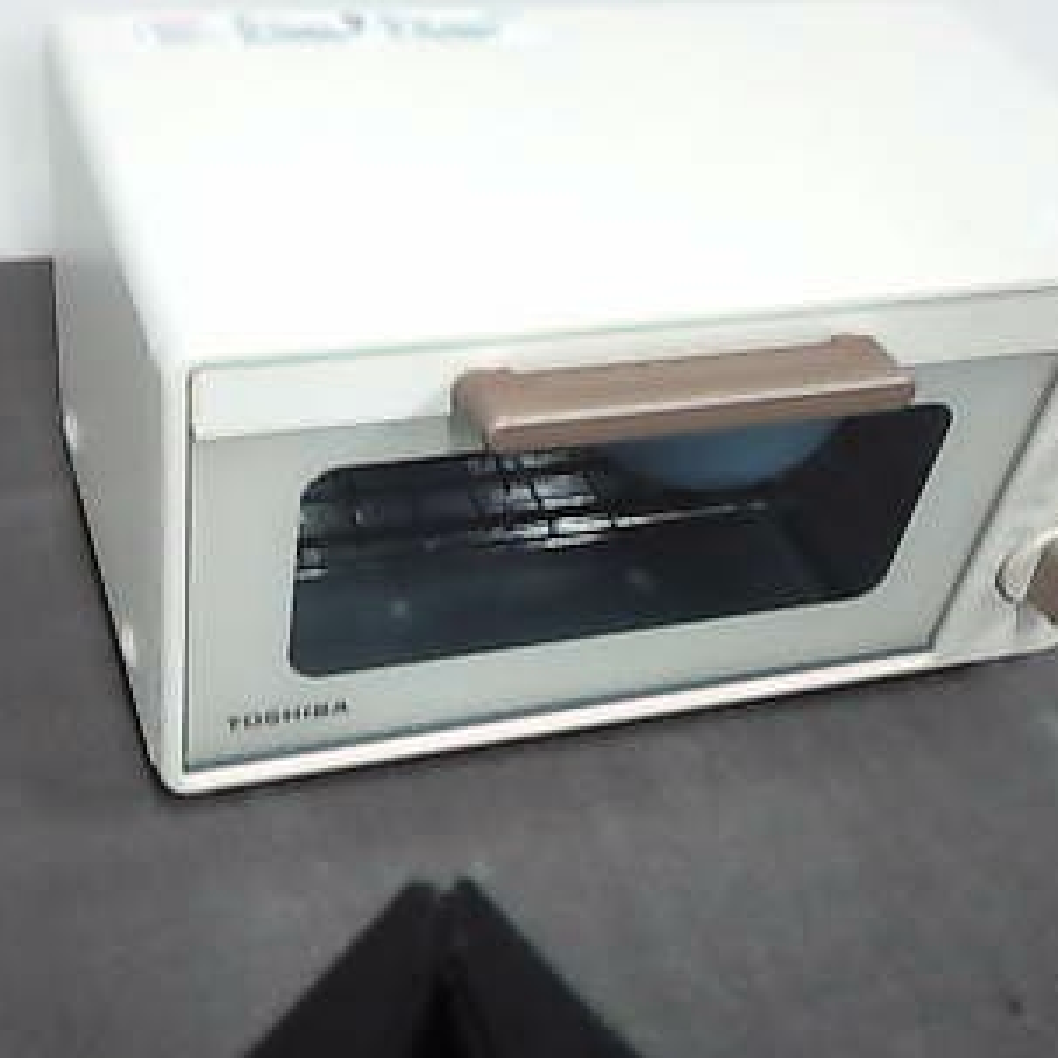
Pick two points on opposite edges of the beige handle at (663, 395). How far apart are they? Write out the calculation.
Physical size: about 13.3 cm
Opposite edges: (456, 417), (904, 370)
Size in pixels = sqrt((904 - 456)^2 + (417 - 370)^2) = 450 px
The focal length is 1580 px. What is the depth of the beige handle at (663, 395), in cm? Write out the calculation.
Distance = focal length * physical size / size in pixels = 1580 * 13.3 / 450 = 46.7 cm
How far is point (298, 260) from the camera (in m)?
0.443
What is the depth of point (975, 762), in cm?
61.8
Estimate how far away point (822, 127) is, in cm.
54.1
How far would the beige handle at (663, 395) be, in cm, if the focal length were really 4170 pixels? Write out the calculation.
Distance = focal length * physical size / size in pixels = 4170 * 13.3 / 450 = 123.2 cm
